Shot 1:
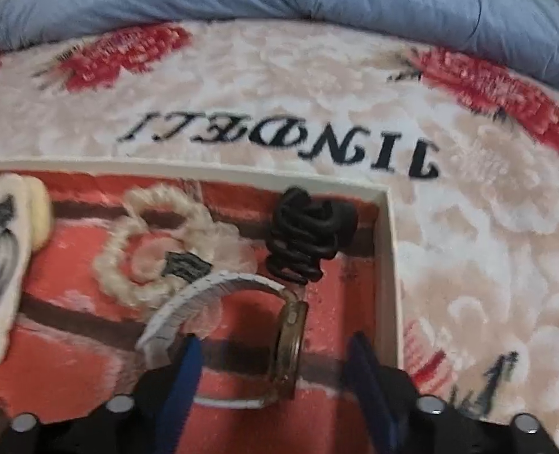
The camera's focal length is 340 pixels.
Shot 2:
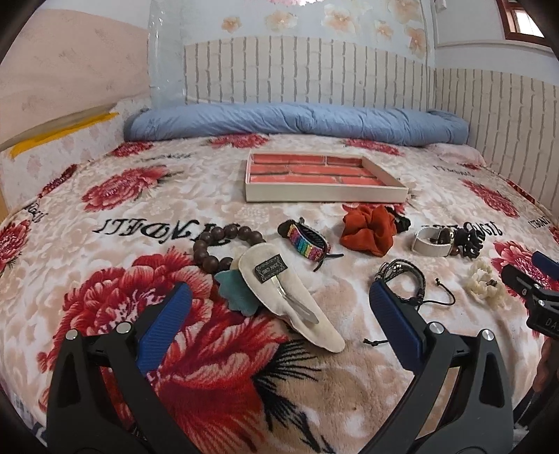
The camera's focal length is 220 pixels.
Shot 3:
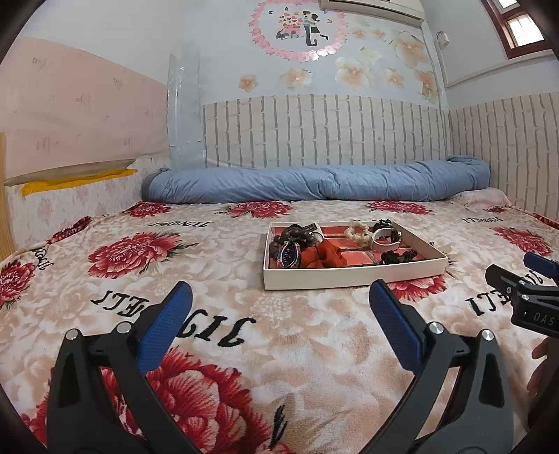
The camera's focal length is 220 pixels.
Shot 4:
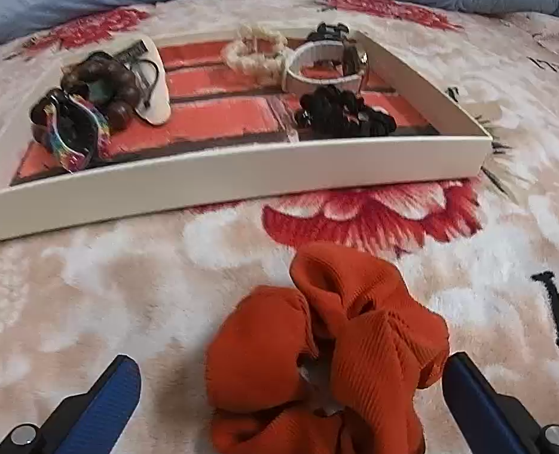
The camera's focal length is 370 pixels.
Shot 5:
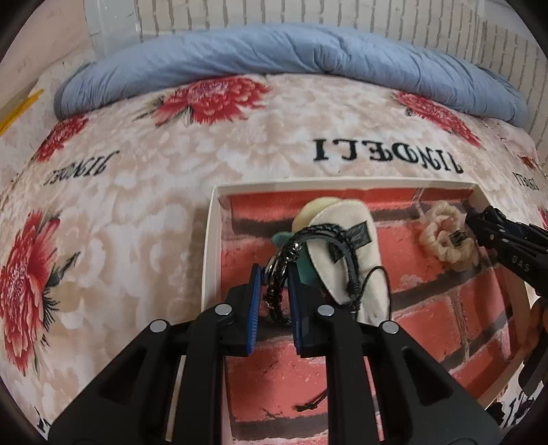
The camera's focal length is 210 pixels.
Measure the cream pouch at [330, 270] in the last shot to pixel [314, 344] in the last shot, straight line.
About 66 millimeters.
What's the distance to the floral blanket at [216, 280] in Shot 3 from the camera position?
I'd say 343 millimeters.
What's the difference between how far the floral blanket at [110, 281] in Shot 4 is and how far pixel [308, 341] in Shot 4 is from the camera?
Roughly 48 millimeters.
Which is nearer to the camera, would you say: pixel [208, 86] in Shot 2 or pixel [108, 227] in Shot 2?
The closer one is pixel [108, 227] in Shot 2.
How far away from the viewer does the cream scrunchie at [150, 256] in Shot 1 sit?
The depth is 177 millimeters.
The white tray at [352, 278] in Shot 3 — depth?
Roughly 304 millimeters.
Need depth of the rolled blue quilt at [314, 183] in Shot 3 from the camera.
Maybe 953 millimeters.
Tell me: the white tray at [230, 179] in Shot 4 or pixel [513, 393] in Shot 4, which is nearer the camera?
Looks like pixel [513, 393] in Shot 4.
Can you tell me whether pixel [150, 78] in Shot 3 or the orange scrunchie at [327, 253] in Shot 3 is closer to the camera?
Looks like the orange scrunchie at [327, 253] in Shot 3.
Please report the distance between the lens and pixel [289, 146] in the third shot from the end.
Depth: 1328 millimeters.
